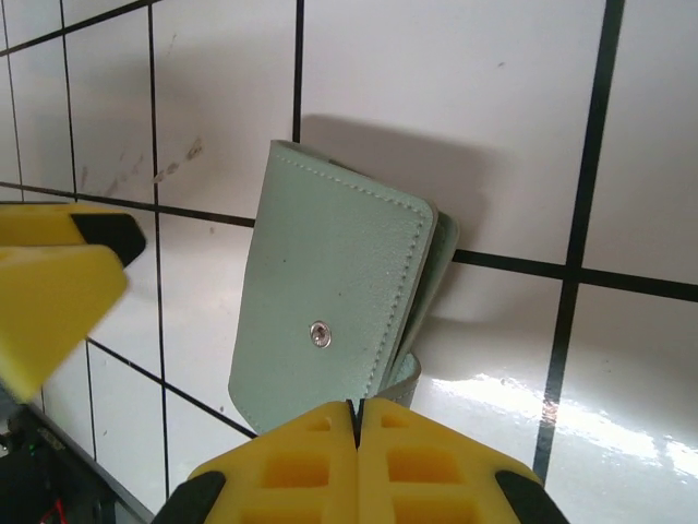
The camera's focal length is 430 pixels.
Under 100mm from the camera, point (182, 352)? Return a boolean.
false
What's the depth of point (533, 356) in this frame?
approx. 12.0cm
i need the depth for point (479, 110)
approx. 12.0cm
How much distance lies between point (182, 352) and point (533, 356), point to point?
approx. 17.9cm
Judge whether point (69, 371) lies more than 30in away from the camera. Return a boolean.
false
